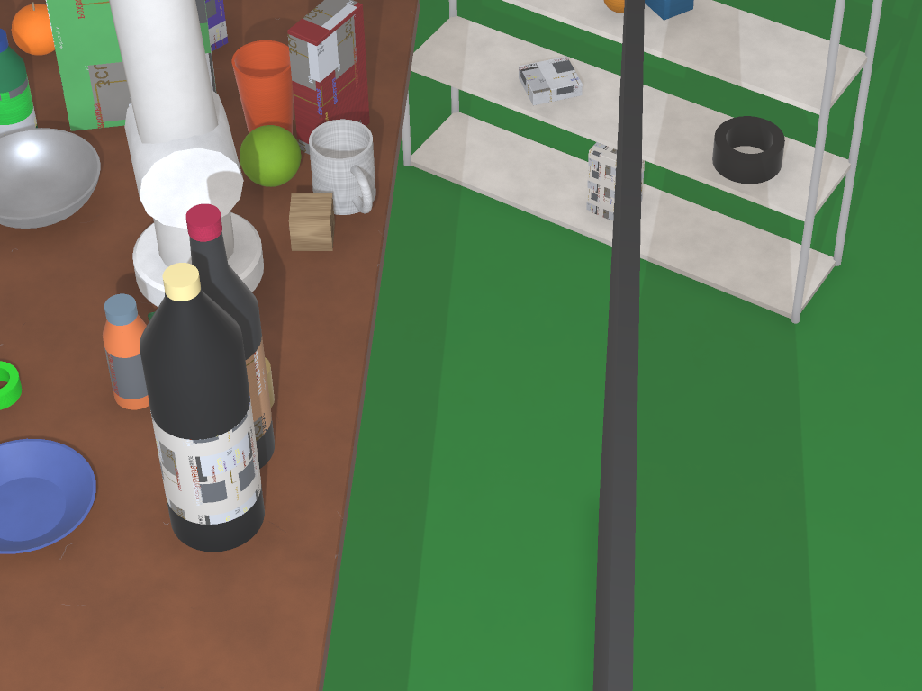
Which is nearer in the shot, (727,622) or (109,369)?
(109,369)

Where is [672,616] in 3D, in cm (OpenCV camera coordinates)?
(30.8, 39.5, 303.3)

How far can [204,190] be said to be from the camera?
6.662 ft

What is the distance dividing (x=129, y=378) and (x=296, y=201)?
29.5 cm

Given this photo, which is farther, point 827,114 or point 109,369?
point 827,114

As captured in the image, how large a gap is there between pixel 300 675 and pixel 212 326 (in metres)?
0.32

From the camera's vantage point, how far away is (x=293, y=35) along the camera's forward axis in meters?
2.20

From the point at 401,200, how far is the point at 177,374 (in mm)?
1953

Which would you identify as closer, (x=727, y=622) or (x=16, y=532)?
(x=16, y=532)

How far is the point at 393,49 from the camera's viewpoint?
2.44m

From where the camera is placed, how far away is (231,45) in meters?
2.45

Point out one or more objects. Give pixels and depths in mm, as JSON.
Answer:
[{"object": "bottle", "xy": [125, 352], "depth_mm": 1986}, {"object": "bowl", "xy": [44, 176], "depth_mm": 2283}]

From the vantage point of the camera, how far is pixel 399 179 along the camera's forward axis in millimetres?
3718

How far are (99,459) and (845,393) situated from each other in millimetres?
1649

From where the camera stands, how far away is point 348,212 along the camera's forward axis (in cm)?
223.8

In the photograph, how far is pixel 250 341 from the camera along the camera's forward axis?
6.143 ft

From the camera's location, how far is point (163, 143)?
78.86 inches

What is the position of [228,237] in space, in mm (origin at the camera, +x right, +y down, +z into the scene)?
(-238, -110, 2126)
